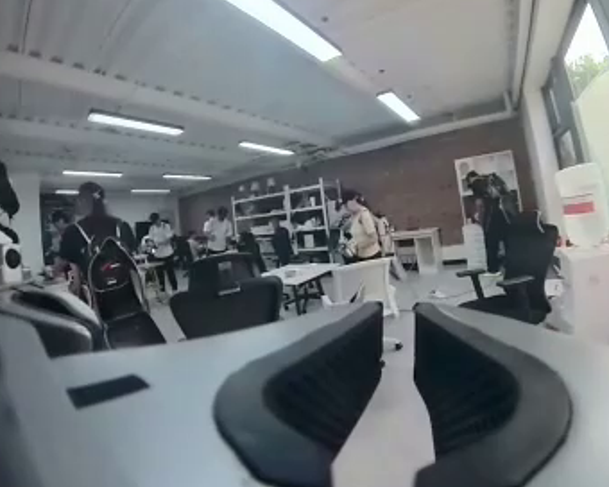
Input: From where the camera is, is the spot at (387, 262) the more distant one compared to the spot at (493, 117)? (Y/N)
Output: N
Input: If you measured from the camera, would the spot at (581, 253) or the spot at (300, 181) be closer?
Output: The spot at (581, 253)
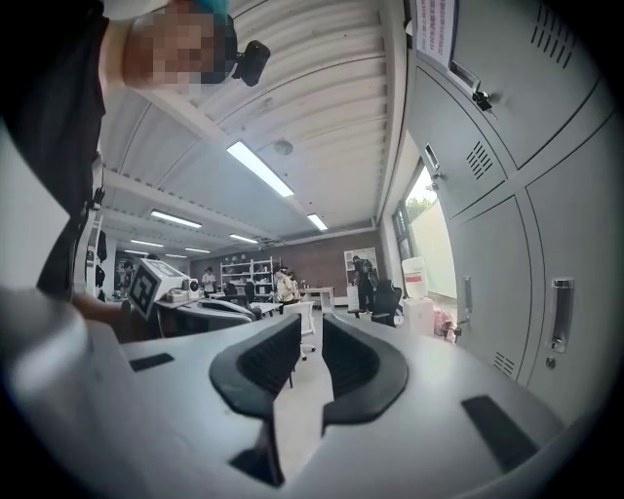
Input: From where the camera is, is the spot at (366, 145) the more distant one compared to the spot at (379, 204)? (Y/N)
Output: N
Input: If you measured from the camera, would the spot at (208, 179) or the spot at (372, 195) be closer?
Output: The spot at (208, 179)
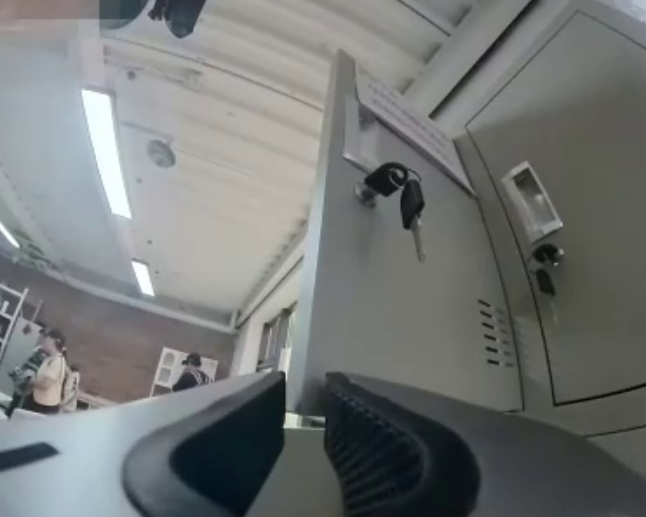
Input: From where the camera is, is the spot at (192, 136) the more distant one compared to the spot at (213, 350)? (Y/N)
Output: N
Input: If you measured from the camera, would the spot at (417, 82) or the spot at (446, 314) be closer?
Output: The spot at (446, 314)
